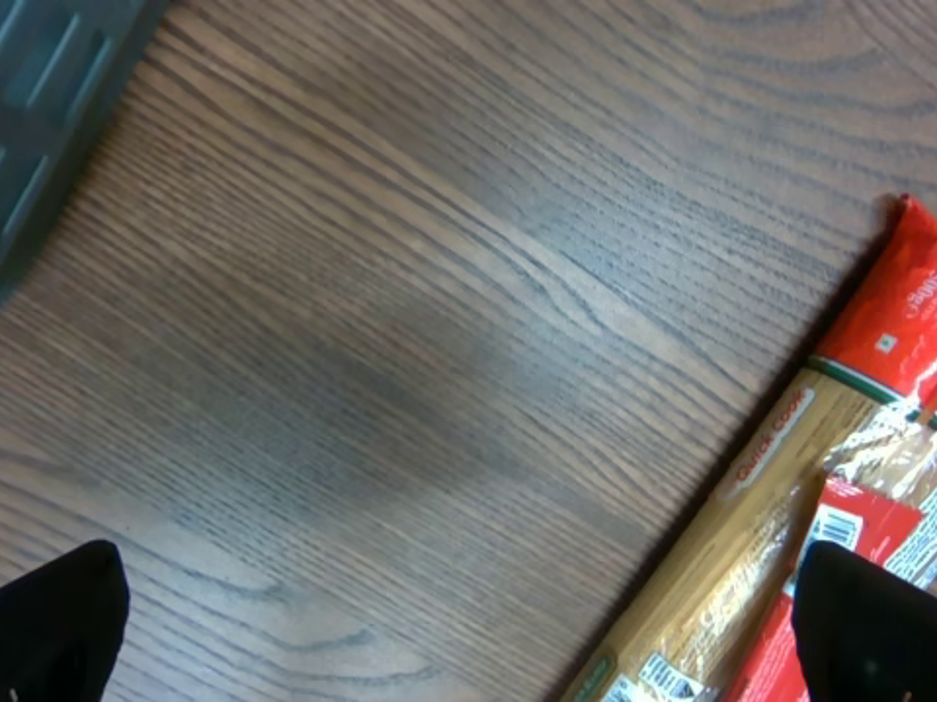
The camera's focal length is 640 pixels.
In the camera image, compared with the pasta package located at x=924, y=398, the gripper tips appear lower.
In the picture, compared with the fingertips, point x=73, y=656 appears lower.
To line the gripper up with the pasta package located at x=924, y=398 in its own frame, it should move 15.8 cm to the right and 3.3 cm down.
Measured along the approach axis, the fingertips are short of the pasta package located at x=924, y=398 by 11.1 cm.
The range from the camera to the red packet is 20.7 cm.
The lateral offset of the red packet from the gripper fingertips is 13.6 cm to the right.
